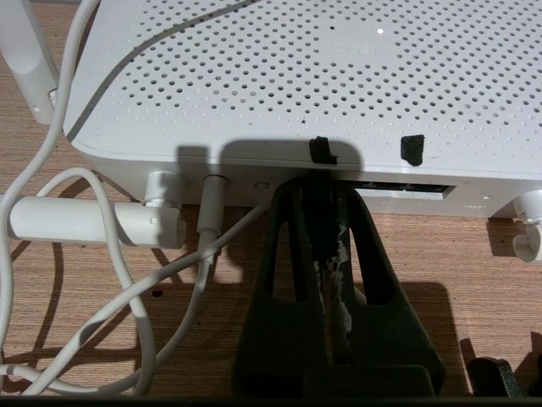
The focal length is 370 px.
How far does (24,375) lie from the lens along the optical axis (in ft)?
0.36

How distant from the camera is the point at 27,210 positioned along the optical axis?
12.0 centimetres

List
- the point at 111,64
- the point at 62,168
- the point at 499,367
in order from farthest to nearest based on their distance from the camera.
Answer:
the point at 62,168 → the point at 111,64 → the point at 499,367

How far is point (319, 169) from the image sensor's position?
117mm

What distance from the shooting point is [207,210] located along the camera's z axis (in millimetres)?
121

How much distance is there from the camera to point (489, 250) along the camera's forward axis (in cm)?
14.4

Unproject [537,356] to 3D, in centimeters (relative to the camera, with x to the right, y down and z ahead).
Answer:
(9.5, 5.5, 12.6)

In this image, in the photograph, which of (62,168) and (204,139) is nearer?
(204,139)

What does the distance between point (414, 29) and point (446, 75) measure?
25 mm

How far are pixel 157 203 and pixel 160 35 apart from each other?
0.06 meters

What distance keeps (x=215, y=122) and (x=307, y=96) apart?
0.108 feet

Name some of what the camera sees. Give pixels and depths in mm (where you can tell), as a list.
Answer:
- ethernet cable [319, 198]
- router [352, 85]: 129 mm

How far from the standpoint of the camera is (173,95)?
0.12 m

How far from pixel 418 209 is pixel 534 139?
0.150 ft

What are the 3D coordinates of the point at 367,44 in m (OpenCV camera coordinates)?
(0.036, -0.060, 0.138)

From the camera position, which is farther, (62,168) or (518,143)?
(62,168)

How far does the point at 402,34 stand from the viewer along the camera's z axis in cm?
14.0

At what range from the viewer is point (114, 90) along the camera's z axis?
0.412 feet
